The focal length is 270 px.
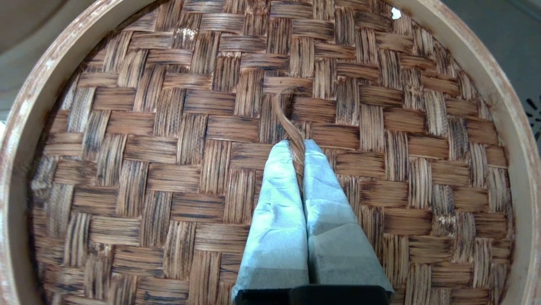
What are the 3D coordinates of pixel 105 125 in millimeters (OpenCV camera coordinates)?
(-93, -16, 154)

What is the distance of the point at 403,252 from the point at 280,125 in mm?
91

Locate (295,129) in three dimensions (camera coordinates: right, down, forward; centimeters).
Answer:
(1.2, -1.2, 13.7)

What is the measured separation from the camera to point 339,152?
0.467 feet

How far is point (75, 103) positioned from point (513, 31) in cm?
63.3

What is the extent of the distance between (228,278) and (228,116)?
0.279ft

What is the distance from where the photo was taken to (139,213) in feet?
0.46

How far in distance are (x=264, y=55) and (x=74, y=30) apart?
0.357 ft

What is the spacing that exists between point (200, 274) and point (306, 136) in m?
0.09

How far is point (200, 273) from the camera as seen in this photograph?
0.464 ft

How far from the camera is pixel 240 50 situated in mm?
158

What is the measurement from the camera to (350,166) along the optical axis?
0.463ft

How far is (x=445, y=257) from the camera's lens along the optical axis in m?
0.14

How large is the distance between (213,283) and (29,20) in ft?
0.89

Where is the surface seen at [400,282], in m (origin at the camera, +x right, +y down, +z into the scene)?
(0.066, 0.065, 0.139)

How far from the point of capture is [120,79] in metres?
0.16

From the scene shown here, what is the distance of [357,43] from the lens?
15.8 cm

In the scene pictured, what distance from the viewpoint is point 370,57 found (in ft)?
0.52
